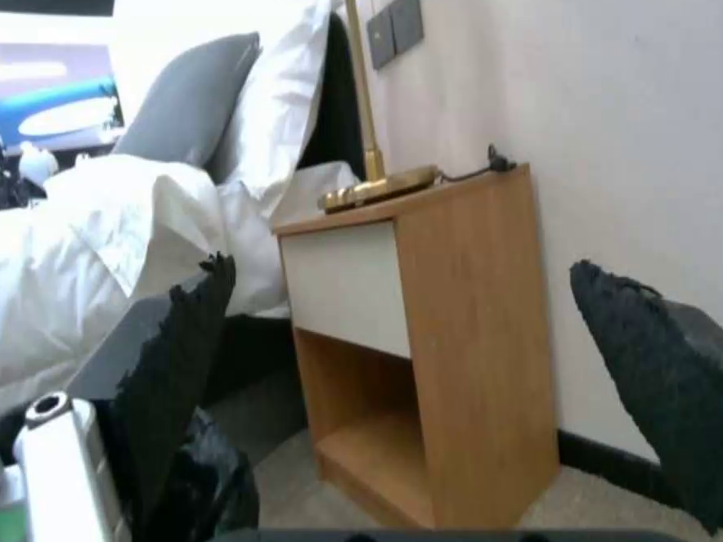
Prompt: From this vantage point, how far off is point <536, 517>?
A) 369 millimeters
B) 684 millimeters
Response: B

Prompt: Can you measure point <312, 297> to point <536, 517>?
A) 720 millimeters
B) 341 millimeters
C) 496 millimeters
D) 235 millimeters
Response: C

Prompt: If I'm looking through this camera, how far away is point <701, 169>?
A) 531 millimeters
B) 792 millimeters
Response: A

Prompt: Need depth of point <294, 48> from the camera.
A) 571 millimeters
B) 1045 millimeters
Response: B

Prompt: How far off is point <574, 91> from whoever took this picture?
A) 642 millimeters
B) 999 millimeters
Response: A

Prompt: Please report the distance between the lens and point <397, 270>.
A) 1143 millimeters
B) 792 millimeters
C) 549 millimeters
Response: C

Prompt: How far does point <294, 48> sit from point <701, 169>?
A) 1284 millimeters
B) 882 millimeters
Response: B

